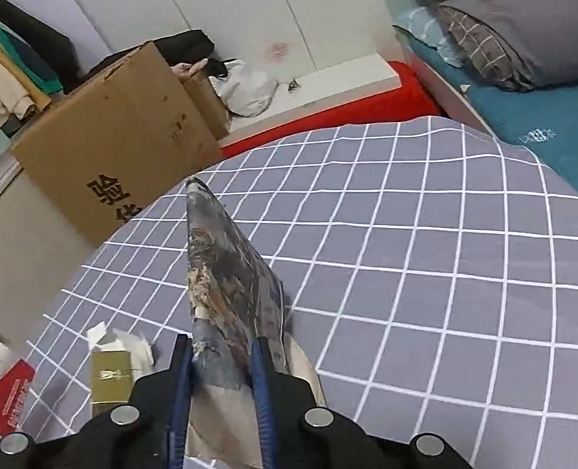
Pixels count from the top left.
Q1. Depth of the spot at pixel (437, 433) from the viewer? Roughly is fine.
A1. Roughly 15 centimeters.

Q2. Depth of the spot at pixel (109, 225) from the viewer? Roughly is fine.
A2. Roughly 107 centimeters.

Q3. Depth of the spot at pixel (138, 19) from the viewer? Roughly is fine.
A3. Roughly 123 centimeters.

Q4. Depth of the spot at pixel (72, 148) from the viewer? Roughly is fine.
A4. Roughly 85 centimeters.

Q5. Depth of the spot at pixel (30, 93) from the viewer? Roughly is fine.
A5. Roughly 94 centimeters.

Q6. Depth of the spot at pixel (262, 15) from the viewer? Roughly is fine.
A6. Roughly 130 centimeters.

